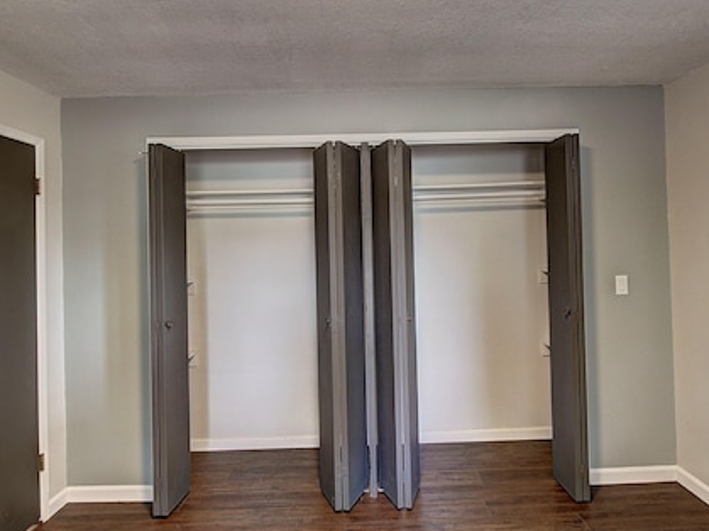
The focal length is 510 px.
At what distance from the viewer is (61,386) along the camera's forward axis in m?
3.00

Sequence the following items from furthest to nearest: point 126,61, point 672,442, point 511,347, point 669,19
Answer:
1. point 511,347
2. point 672,442
3. point 126,61
4. point 669,19

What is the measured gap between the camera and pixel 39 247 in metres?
2.83

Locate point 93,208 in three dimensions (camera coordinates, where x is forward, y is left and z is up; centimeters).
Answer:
(301, 150, 33)

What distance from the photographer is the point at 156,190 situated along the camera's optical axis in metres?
2.70

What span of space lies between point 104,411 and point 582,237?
294cm

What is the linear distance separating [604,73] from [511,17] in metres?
1.00

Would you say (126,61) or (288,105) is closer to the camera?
(126,61)

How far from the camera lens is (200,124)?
3.00 m

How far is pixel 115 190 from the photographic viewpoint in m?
3.00

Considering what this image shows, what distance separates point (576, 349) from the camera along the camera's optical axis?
8.93ft

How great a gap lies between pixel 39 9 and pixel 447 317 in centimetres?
286

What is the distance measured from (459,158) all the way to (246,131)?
1.45 m

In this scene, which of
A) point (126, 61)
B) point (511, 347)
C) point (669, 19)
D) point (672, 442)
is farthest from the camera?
point (511, 347)

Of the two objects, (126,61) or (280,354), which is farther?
(280,354)

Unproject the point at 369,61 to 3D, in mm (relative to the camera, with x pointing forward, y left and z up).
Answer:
(2470, -79, 1005)

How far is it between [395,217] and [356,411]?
1.10 meters

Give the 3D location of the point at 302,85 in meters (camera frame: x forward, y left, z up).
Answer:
(2.82, 0.29, 1.00)

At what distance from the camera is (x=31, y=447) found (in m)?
2.77

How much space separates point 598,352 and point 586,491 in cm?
76

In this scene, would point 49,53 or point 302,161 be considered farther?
point 302,161

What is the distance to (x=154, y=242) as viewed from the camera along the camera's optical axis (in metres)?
2.71

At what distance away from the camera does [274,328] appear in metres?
3.66
